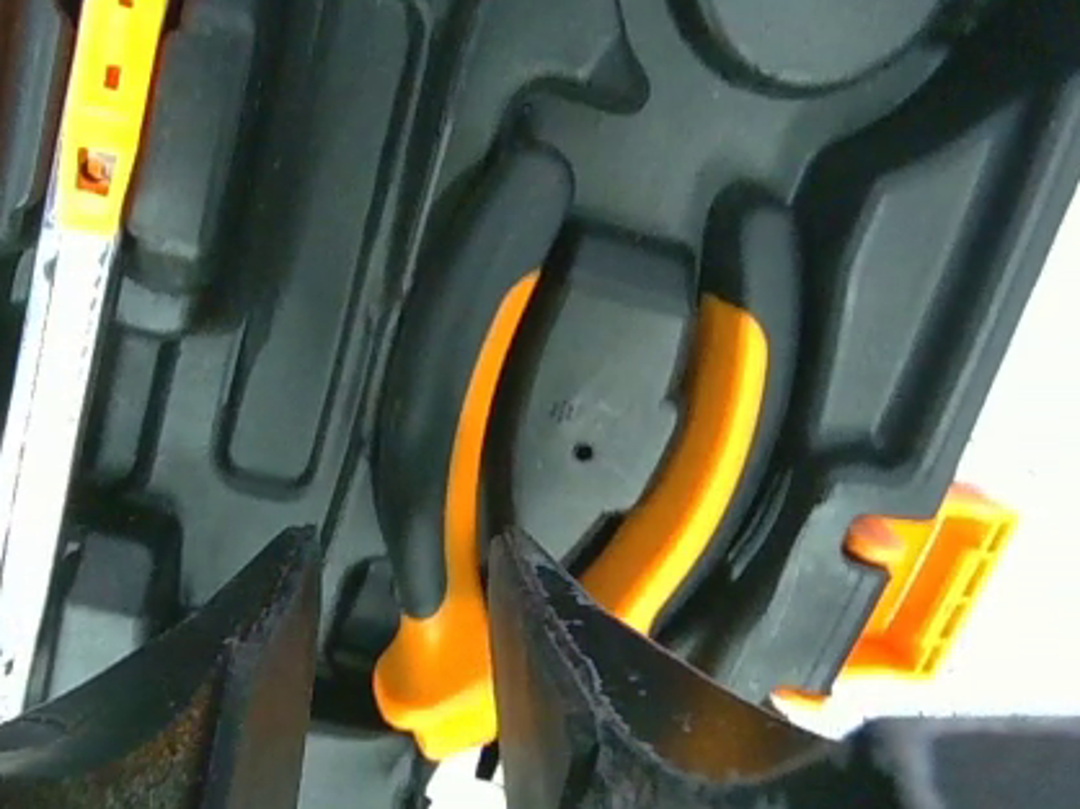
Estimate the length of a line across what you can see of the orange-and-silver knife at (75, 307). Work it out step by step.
Actual size ≈ 1.1 cm
Edge pixels: (28, 298), (104, 313)
Apparent size = √((104 - 28)² + (313 - 298)²) = 77 px
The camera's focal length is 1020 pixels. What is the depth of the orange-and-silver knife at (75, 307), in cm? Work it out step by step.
Distance = focal length · actual size / apparent size = 1020 · 1.1 / 77 = 14.6 cm
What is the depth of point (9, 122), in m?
0.130
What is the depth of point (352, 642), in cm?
17.5
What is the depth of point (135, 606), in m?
0.162
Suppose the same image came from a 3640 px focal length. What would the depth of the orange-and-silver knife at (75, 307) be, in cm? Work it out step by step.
Distance = focal length · actual size / apparent size = 3640 · 1.1 / 77 = 52.0 cm
